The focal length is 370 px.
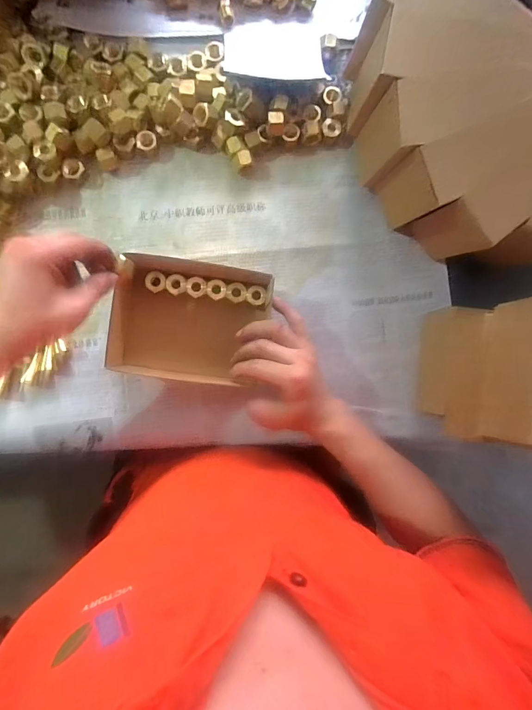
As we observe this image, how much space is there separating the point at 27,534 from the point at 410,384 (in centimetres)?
97.6

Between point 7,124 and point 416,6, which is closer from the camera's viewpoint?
point 416,6

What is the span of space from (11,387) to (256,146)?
37.9 centimetres

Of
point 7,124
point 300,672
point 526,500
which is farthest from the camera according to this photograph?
point 526,500

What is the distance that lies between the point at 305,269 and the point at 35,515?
93.8cm

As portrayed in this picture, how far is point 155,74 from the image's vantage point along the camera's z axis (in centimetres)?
41.6

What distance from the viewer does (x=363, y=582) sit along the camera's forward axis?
0.834 ft

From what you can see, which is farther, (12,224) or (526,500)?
(526,500)

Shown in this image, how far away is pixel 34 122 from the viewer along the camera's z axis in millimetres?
376

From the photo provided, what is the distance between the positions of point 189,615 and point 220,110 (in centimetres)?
45.8

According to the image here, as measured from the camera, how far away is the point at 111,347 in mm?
399

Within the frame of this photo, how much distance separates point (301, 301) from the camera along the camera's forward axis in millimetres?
438

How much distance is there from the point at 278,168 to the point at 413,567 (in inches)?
16.67

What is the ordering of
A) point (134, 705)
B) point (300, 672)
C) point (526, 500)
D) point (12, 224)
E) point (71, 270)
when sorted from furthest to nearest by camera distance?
point (526, 500)
point (12, 224)
point (71, 270)
point (300, 672)
point (134, 705)

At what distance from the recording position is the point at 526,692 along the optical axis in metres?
0.211

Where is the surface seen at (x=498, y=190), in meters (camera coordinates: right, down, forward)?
(0.220, -0.155, 0.351)

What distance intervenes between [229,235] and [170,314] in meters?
0.115

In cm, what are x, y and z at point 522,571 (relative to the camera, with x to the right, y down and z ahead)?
(102.9, 86.8, 148.4)

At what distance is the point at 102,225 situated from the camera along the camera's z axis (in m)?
0.415

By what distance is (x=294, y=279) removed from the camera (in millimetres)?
436

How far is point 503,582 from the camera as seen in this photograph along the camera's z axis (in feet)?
1.058

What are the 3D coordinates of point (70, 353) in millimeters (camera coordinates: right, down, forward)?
(-215, -2, 408)

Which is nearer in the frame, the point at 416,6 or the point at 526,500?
the point at 416,6
